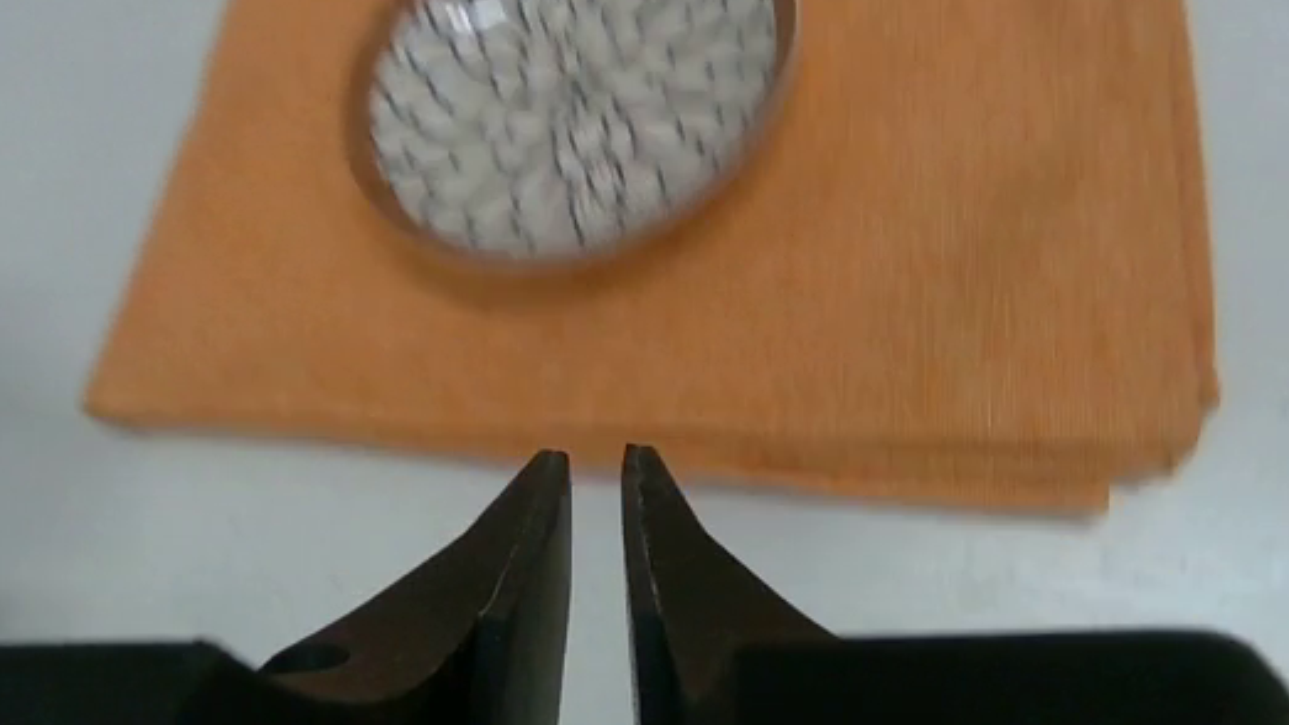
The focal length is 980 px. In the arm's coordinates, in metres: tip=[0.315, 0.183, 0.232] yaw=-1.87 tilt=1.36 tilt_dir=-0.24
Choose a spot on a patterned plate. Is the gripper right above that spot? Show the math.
Patterned plate: at (573, 72)
Going straight down, the gripper lands at: (796, 670)
Offset right in the picture ≈ -0.075 m
Offset up in the picture ≈ 0.260 m
Picture right, in the arm's axes = (cos(yaw), sin(yaw)) = (cos(-1.87), sin(-1.87)) = (-0.295, -0.956)
Picture up, in the arm's axes = (-sin(yaw), cos(yaw)) = (0.956, -0.295)
Move = offset right * picture right + offset up * picture up = -0.075 * (-0.295, -0.956) + 0.260 * (0.956, -0.295) = (0.271, -0.005) m
New position = tip + move = (0.315, 0.183) + (0.271, -0.005) = (0.586, 0.178) m
Distance to move = sqrt(0.271^2 + (-0.005)^2) = 0.271 m
Lined up (within 0.02 m)? 0.271 >= 0.02, so no
